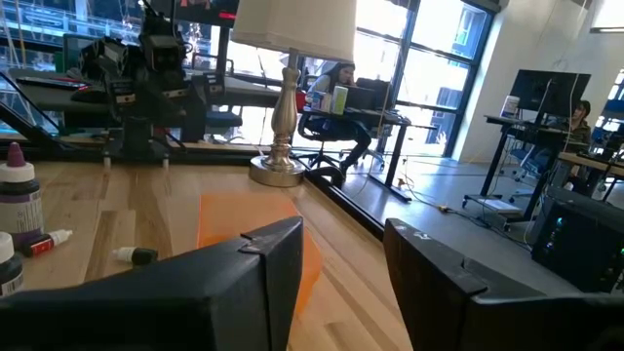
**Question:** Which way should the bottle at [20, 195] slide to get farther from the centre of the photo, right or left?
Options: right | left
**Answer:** left

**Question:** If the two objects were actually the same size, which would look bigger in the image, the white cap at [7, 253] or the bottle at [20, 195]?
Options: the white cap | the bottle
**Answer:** the white cap

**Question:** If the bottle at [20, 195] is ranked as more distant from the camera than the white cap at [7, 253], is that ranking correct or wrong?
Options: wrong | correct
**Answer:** correct

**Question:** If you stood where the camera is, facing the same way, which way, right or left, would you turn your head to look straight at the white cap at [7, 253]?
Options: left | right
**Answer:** left

